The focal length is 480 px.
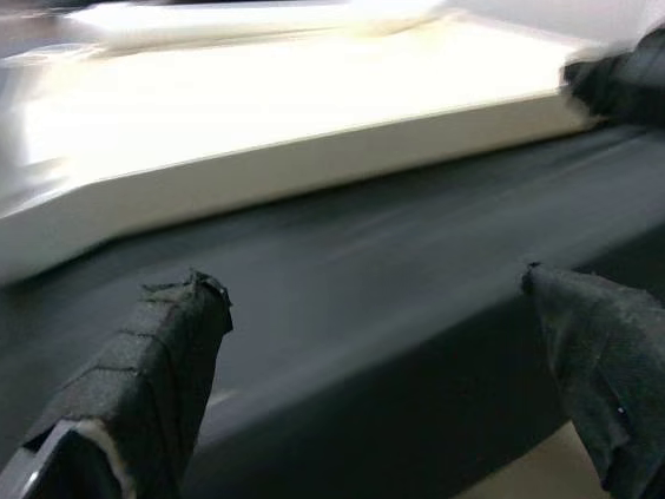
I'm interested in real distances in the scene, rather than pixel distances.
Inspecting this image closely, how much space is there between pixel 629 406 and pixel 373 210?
21.8 cm

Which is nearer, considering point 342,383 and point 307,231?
point 342,383

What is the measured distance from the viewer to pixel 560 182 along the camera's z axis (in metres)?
0.30

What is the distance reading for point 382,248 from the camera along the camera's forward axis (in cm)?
24.9

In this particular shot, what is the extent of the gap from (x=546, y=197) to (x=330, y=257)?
14.4 centimetres

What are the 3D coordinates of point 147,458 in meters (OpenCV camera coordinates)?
(-0.026, 0.030, 0.069)

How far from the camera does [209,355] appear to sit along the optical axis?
9.2cm

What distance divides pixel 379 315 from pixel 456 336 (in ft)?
0.11

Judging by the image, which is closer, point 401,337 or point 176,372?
point 176,372

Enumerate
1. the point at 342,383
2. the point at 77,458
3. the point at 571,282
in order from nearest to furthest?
the point at 77,458 → the point at 571,282 → the point at 342,383

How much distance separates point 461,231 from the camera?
0.26m

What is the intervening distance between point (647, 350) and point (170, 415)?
72mm

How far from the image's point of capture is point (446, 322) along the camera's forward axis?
0.20 meters

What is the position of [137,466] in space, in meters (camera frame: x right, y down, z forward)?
(-0.027, 0.030, 0.066)

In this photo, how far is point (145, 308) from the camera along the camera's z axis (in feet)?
0.27

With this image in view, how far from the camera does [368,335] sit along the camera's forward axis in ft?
0.64

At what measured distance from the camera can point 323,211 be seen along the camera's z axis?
280mm

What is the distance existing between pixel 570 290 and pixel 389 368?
107 mm

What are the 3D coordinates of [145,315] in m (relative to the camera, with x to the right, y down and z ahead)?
(-0.030, 0.011, 0.078)

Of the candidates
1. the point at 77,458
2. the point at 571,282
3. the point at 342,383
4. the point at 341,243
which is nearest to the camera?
the point at 77,458

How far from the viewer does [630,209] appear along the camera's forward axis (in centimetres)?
26.6

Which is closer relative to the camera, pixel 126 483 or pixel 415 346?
pixel 126 483
